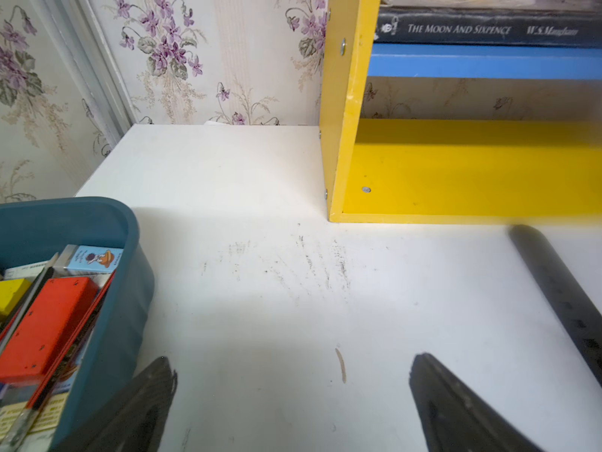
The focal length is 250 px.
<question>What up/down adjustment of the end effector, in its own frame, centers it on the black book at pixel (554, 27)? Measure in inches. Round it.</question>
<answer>Move 5 in up.</answer>
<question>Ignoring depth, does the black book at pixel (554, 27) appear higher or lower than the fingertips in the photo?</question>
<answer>In the photo, the black book at pixel (554, 27) appears higher than the fingertips.</answer>
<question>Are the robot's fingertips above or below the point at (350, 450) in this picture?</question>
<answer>In the picture, the robot's fingertips are above the point at (350, 450).</answer>
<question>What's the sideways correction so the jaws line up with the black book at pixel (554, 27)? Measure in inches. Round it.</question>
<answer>7 in right, more or less.</answer>
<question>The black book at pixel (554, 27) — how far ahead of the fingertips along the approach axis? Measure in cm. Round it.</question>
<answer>Around 14 cm to go.</answer>
